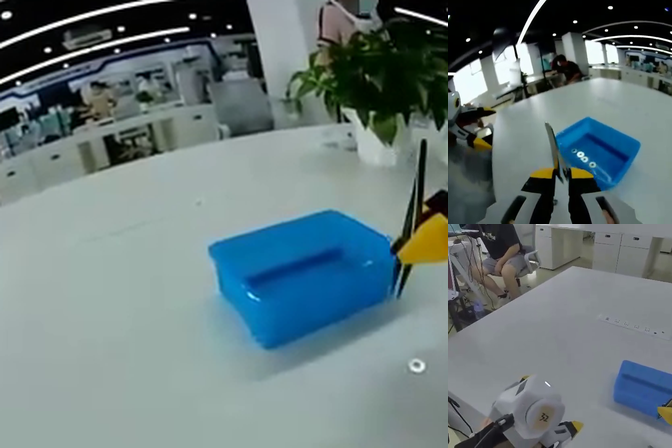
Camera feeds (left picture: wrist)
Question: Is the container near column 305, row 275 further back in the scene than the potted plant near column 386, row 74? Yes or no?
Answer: no

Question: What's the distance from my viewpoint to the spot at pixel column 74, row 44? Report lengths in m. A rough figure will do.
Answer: ~4.50 meters

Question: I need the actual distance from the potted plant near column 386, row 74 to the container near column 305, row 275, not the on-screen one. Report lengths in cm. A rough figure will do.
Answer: ~47 centimeters

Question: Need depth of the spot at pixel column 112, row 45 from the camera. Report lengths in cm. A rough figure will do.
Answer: ~483 centimeters

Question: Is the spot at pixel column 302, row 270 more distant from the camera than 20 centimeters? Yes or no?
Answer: yes

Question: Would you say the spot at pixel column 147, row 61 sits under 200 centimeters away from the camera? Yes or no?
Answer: no

